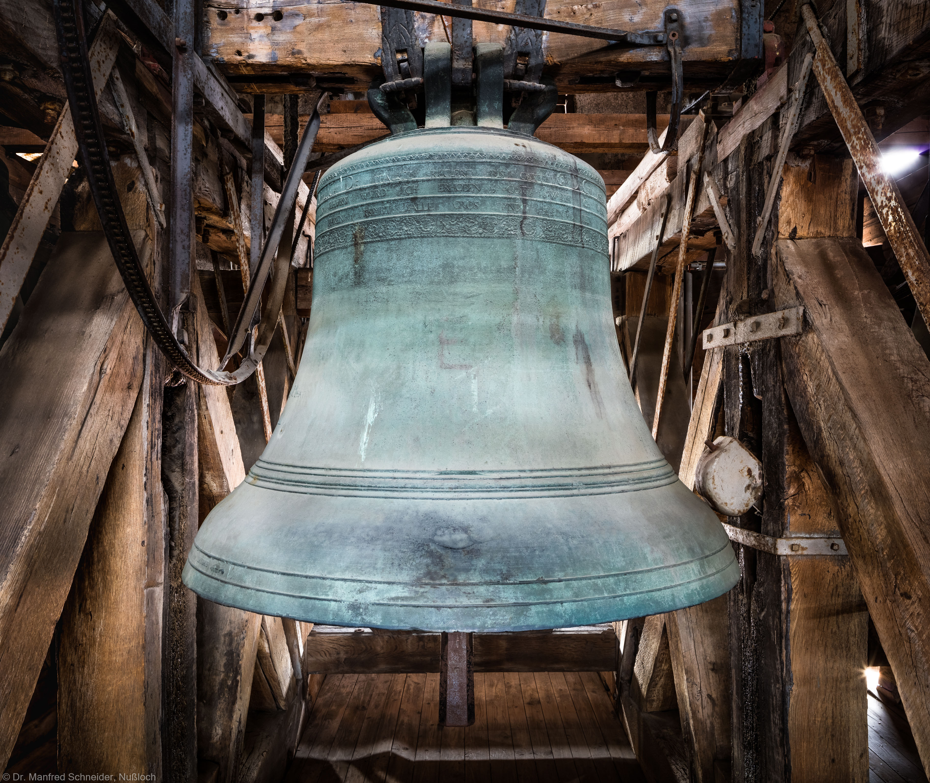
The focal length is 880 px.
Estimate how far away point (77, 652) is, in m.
2.883
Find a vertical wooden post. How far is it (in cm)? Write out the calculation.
Location: (798, 589)
Endpoints: (770, 119), (803, 775)
Span in pixels = √((803 - 770)² + (775 - 119)²) = 657 px
True span ≈ 228.4 cm
Depth = focal length × true span / span in pixels = 880 × 228.4 / 657 = 305.9 cm
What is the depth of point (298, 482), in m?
2.108
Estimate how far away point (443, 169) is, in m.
2.209
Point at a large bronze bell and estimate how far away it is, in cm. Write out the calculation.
Location: (462, 413)
Endpoints: (447, 101), (458, 629)
Span in pixels = √((458 - 447)² + (629 - 101)²) = 528 px
True span ≈ 128.9 cm
Depth = focal length × true span / span in pixels = 880 × 128.9 / 528 = 214.8 cm
